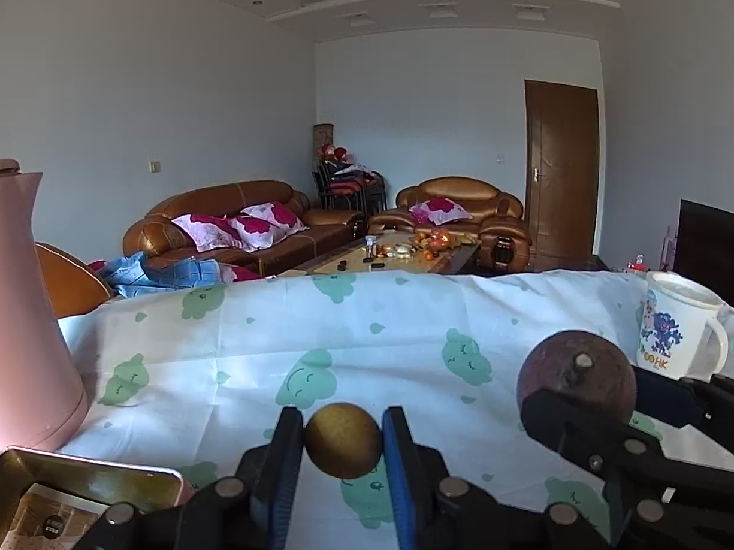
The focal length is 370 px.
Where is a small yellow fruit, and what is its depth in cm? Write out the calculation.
Position in the image: (344, 438)
Endpoints: (343, 402), (343, 478)
Apparent span = 478 - 402 = 76 px
Physical span ~ 2.5 cm
Distance = focal length * physical span / apparent span = 370 * 2.5 / 76 = 12.2 cm
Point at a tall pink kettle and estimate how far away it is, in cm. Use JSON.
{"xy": [41, 401], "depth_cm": 21.2}
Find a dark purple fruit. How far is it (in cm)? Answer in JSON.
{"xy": [573, 363], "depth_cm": 11.0}
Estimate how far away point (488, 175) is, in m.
3.717
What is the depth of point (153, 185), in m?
2.433
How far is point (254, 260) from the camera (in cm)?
227.2
